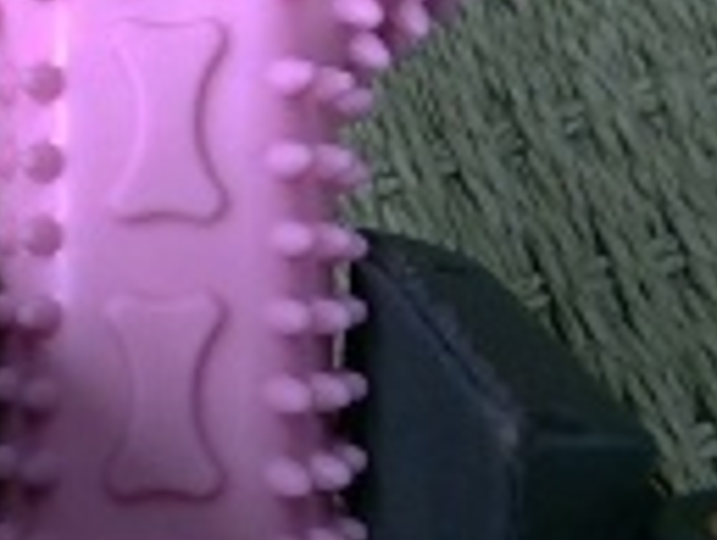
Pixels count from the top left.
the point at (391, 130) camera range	8 in
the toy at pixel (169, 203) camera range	3 in
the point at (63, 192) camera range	3 in
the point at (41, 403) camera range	3 in
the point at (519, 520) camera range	3 in
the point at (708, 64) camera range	8 in
